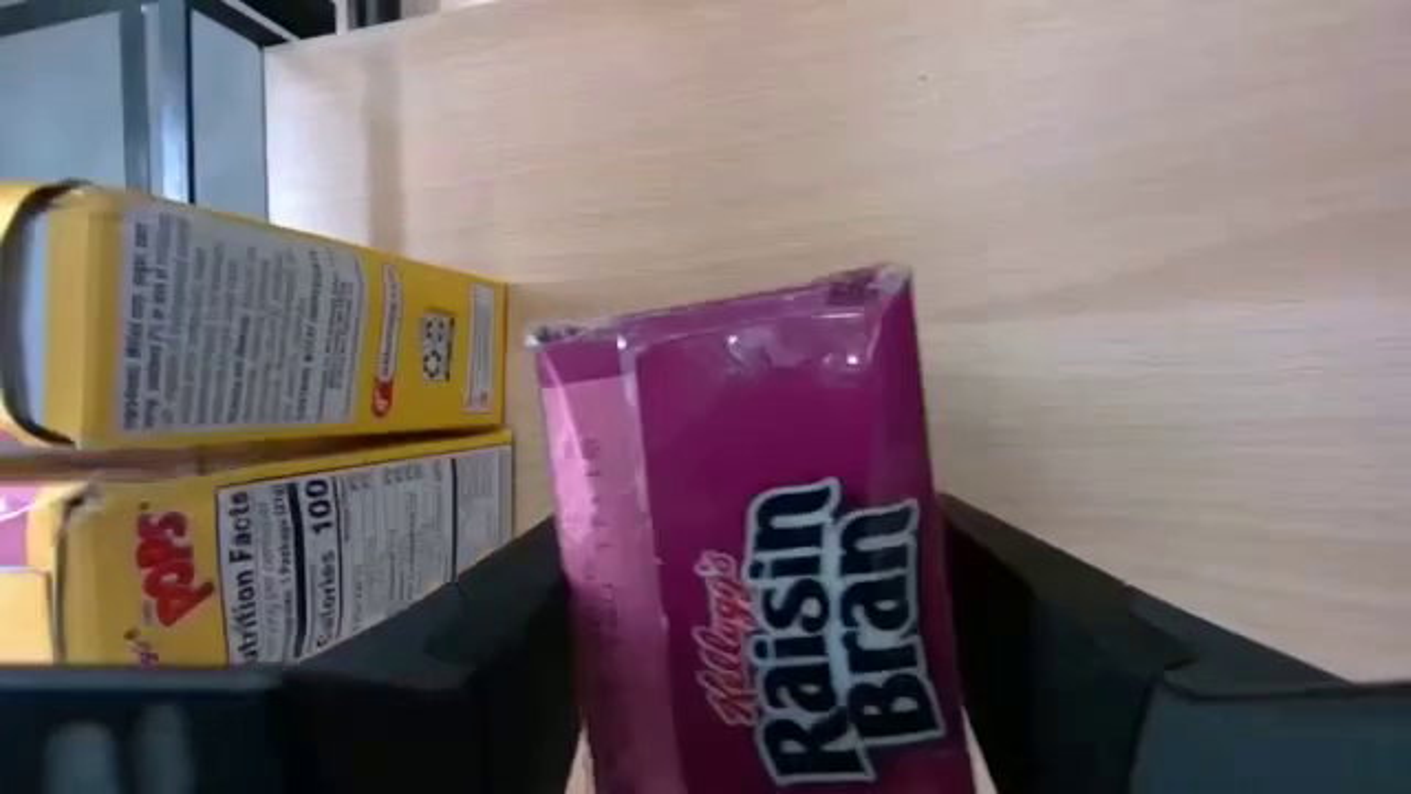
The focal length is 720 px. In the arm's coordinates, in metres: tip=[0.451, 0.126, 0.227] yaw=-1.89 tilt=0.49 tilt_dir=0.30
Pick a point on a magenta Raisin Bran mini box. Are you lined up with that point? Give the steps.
Magenta Raisin Bran mini box: pixel (759, 552)
Going straight down, the gripper lands at: (776, 527)
Offset right in the image ≈ 0.007 m (measured parallel to the ground, though from here the point appears left of the landing spot)
Offset up in the image ≈ 0.003 m
Image right, in the arm's axes = (cos(yaw), sin(yaw)) = (cos(-1.89), sin(-1.89)) = (-0.314, -0.949)
Image up, in the arm's axes = (-sin(yaw), cos(yaw)) = (0.949, -0.314)
Move = offset right × image right + offset up × image up = 0.007 × (-0.314, -0.949) + 0.003 × (0.949, -0.314) = (0.001, -0.008) m
Target = tip + move = (0.451, 0.126) + (0.001, -0.008) = (0.452, 0.118) m
Length of the move = √(0.001² + (-0.008)²) = 0.008 m
Lined up (within 0.02 m)? 0.008 < 0.02, so yes
